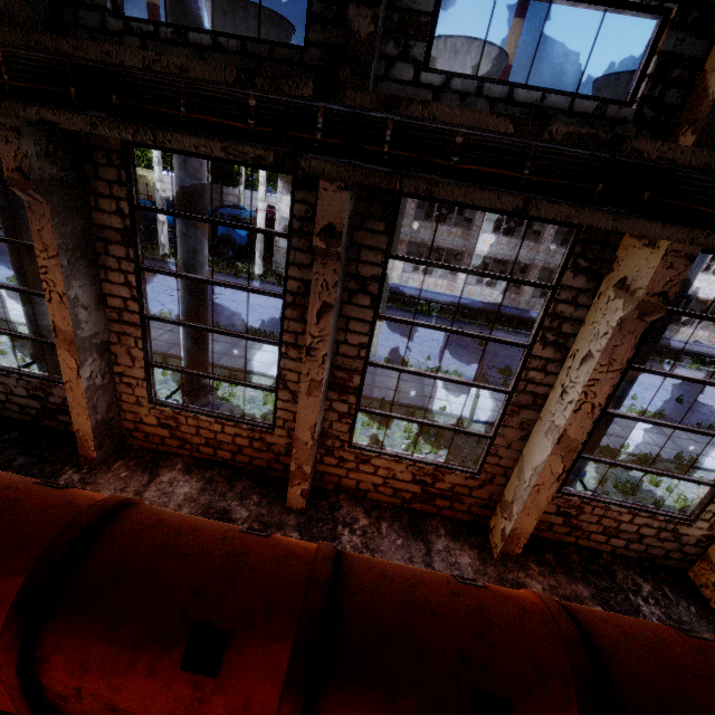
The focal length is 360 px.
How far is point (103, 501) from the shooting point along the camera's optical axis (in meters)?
4.82

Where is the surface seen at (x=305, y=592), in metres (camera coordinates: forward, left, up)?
(4.10, 0.60, -2.70)

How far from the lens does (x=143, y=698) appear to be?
12.3 feet

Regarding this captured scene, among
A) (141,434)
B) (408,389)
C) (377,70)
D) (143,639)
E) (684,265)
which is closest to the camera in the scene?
(143,639)

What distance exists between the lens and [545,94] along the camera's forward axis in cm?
483

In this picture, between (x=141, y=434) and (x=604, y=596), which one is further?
(x=141, y=434)

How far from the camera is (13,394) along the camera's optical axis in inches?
327

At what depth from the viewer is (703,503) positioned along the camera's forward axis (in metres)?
7.27

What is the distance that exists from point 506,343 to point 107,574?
652 centimetres

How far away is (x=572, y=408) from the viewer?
5.82 metres

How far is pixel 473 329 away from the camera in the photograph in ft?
74.1

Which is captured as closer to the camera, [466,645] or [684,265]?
[466,645]

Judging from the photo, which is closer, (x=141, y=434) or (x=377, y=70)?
(x=377, y=70)

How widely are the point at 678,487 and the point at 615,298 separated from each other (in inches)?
401

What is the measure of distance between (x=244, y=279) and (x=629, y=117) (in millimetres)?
22110

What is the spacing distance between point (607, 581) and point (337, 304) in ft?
26.0

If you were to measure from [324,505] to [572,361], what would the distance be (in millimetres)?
5698

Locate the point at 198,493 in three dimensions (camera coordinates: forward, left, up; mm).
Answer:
(7473, 3328, -2837)

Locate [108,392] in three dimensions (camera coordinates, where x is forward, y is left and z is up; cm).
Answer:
(764, 531, -75)

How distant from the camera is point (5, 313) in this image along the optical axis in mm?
14234

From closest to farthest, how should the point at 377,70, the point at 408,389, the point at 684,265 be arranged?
the point at 684,265 → the point at 377,70 → the point at 408,389

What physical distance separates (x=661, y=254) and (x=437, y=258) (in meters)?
31.2

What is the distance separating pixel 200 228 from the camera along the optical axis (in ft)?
24.0
